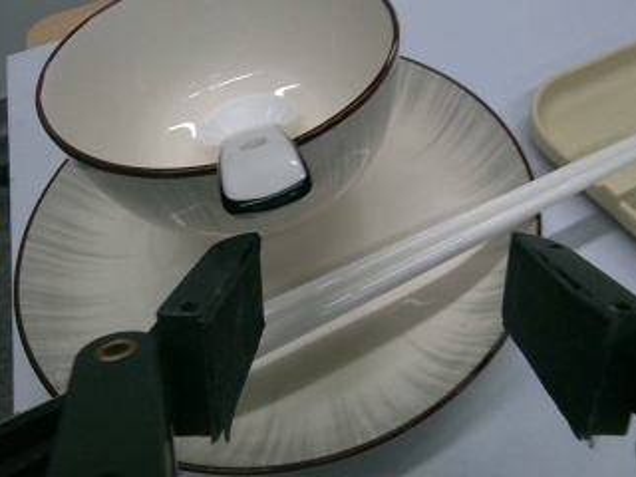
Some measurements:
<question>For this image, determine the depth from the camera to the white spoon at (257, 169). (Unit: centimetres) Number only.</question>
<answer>8.6</answer>
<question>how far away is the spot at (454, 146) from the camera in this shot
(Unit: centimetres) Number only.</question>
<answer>17.7</answer>
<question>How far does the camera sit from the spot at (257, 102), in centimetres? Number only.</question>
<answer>18.3</answer>
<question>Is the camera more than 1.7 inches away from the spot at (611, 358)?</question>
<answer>yep</answer>
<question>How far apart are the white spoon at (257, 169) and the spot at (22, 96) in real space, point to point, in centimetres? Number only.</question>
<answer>25.4</answer>
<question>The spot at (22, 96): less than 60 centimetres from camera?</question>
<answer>yep</answer>
